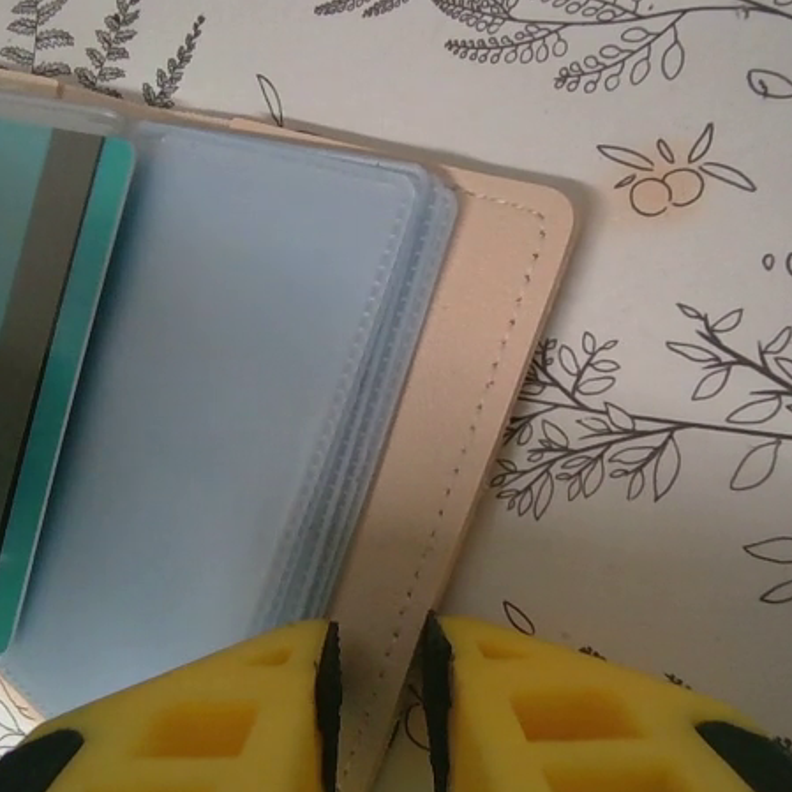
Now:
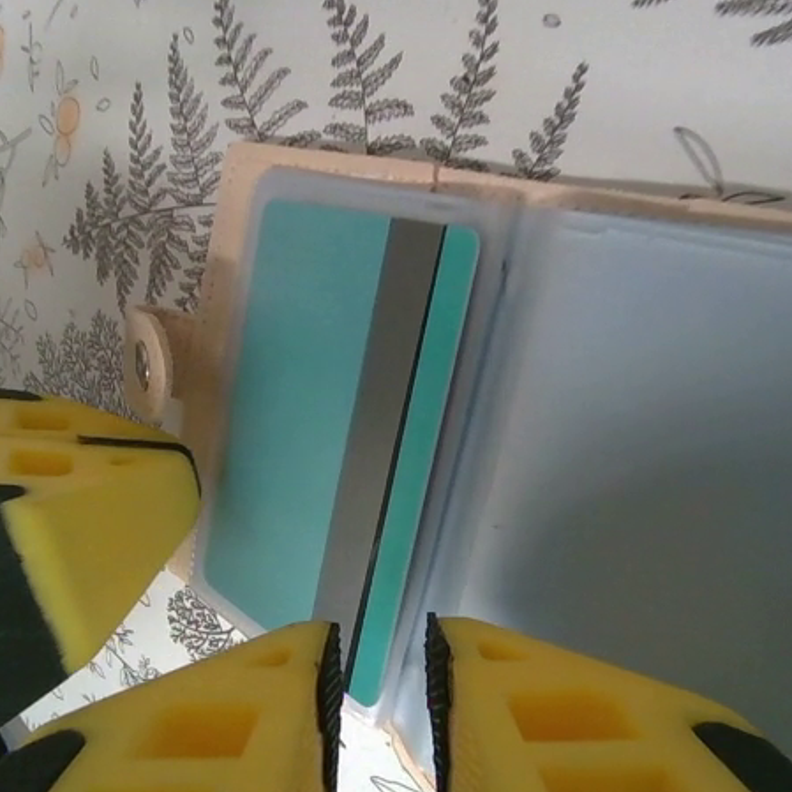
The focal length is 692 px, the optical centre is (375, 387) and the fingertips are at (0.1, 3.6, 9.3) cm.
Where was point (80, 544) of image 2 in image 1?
out of view
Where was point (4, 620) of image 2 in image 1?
out of view
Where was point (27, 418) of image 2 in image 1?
out of view
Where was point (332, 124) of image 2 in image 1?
[7, 47]
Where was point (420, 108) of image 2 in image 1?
[79, 40]
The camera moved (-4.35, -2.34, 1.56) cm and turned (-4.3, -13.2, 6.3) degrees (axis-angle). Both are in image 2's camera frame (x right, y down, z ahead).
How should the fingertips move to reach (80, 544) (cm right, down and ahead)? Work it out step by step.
Match in image 1: out of view, so can't triangulate
Depth ≈ 11.5 cm
Right of the camera = (x − centre x) × depth ÷ focal length = (80 − 375) × 11.5 ÷ 692 = -4.9 cm
Down from the camera = (y − centre y) × depth ÷ focal length = (544 − 387) × 11.5 ÷ 692 = 2.6 cm
Offset = (right, down, depth) − fingertips = (-4.9, 2.6, 11.5) − (0.1, 3.6, 9.3) = (-5.0, -1.0, 2.2) cm
Between the fingers? no
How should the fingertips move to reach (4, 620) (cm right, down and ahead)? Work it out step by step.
Match in image 1: out of view, so can't triangulate
Depth ≈ 11.1 cm
Right of the camera = (x − centre x) × depth ÷ focal length = (4 − 375) × 11.1 ÷ 692 = -6.0 cm
Down from the camera = (y − centre y) × depth ÷ focal length = (620 − 387) × 11.1 ÷ 692 = 3.7 cm
Offset = (right, down, depth) − fingertips = (-6.0, 3.7, 11.1) − (0.1, 3.6, 9.3) = (-6.1, 0.1, 1.8) cm
Between the fingers? no
